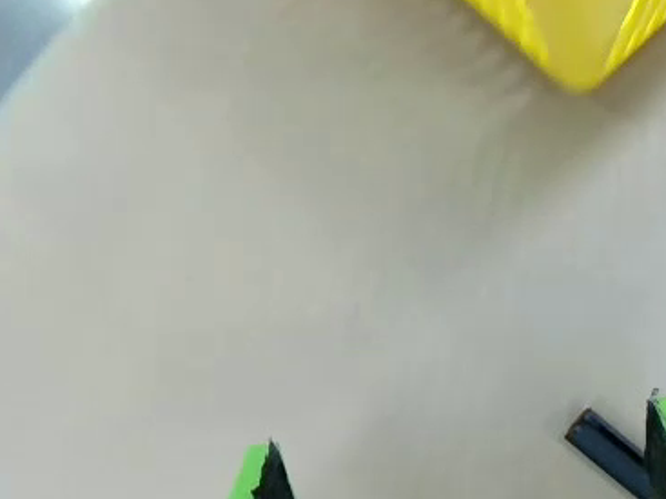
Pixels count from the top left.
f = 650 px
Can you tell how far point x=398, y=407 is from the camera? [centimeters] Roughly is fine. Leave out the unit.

28

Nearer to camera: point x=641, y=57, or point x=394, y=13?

point x=641, y=57

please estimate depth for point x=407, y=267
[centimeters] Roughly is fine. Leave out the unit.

28

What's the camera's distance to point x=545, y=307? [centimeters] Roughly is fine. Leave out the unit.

26

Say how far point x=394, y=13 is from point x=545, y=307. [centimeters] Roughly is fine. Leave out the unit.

16

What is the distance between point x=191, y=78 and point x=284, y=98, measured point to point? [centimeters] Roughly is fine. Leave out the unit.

6

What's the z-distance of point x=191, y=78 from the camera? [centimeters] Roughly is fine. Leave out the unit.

33

